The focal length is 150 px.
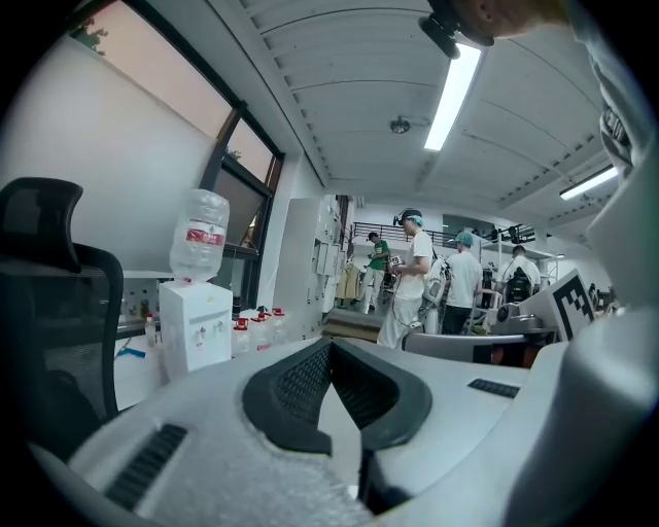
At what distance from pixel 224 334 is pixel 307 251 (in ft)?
4.00

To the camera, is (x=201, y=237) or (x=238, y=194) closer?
(x=201, y=237)

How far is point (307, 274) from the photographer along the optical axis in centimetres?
176.2

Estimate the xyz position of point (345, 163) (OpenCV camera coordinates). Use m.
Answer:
(0.311, -1.770, 2.551)

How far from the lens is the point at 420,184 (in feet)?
8.31

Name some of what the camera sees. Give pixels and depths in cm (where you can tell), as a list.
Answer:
- dispenser [197,328]: 57.8 cm
- clear bottle [203,236]

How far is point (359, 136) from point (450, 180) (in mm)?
1856

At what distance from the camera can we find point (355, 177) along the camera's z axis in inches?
117.27

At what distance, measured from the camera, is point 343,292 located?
121.68 inches

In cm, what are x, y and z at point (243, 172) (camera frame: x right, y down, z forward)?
(-90.1, -93.5, 140.3)

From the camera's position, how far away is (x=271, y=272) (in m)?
1.85

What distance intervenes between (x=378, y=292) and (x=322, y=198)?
2389 mm

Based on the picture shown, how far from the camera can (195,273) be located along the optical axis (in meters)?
0.60

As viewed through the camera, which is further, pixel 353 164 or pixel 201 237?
pixel 353 164

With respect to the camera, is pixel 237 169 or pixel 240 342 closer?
pixel 240 342

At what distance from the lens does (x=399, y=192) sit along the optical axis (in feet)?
9.38

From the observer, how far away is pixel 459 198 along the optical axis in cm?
251.9

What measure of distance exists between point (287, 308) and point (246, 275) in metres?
0.72
